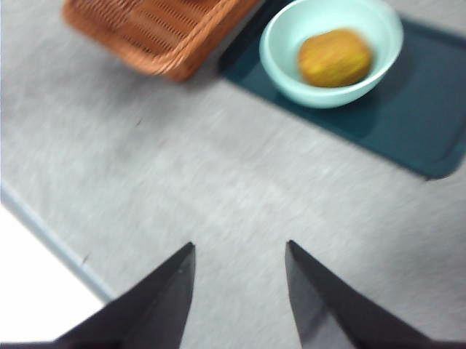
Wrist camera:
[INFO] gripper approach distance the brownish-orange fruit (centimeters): 22
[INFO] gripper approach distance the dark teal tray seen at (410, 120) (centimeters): 21
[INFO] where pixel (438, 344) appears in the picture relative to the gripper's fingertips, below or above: below
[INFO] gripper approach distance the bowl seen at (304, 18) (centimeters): 27
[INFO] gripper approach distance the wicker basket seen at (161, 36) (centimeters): 35
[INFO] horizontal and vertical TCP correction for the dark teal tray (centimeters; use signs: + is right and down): (16, -1)
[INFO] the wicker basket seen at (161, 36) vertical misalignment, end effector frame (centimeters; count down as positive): -8
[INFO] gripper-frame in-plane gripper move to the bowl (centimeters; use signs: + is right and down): (7, -10)
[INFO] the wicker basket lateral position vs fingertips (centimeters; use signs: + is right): -10
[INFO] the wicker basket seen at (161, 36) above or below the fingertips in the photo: above
